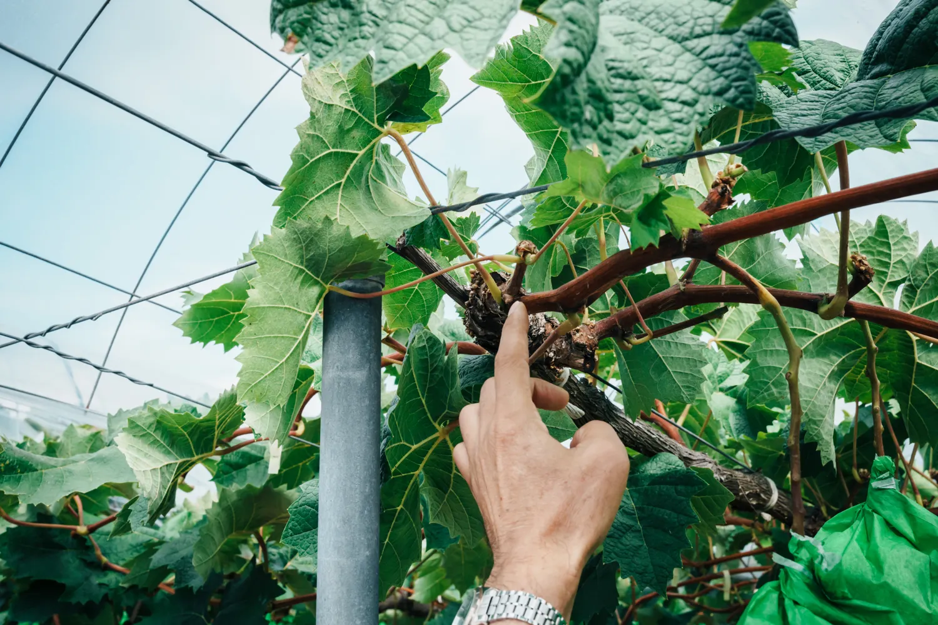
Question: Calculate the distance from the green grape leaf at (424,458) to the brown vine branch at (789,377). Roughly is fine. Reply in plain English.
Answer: It's about 269 millimetres.

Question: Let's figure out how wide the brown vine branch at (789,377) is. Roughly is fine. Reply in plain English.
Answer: Best guess: 8 millimetres.

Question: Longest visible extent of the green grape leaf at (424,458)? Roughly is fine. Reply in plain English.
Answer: I'd say 190 millimetres.

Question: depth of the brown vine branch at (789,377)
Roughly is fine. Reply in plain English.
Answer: Approximately 578 millimetres.

